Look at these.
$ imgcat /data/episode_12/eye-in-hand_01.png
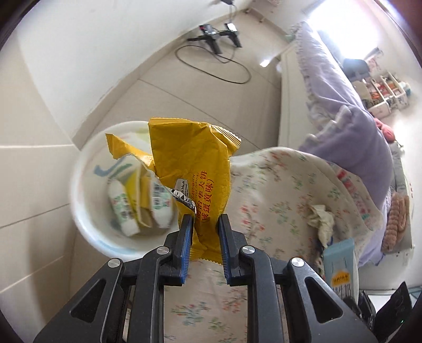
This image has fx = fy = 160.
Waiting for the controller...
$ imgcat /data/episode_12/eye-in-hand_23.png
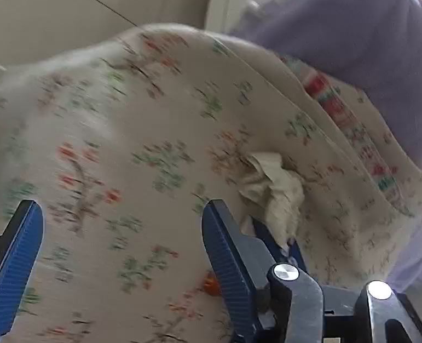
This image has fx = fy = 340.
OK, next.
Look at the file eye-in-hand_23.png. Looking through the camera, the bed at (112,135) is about 0.238 m away.
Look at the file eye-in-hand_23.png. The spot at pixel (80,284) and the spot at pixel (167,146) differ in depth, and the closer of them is the spot at pixel (80,284).
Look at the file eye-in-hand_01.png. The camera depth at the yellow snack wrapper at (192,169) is 0.112 m.
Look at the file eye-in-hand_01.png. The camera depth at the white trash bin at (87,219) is 0.170 m.
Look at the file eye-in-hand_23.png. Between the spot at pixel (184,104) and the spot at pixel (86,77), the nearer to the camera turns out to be the spot at pixel (86,77).
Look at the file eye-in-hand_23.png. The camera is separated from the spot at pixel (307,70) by 0.287 m.
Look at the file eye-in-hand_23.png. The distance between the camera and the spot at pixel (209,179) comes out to 0.310 m.
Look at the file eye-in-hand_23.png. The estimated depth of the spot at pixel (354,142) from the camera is 0.320 m.
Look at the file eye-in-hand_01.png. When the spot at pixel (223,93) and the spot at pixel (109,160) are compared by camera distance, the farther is the spot at pixel (223,93).
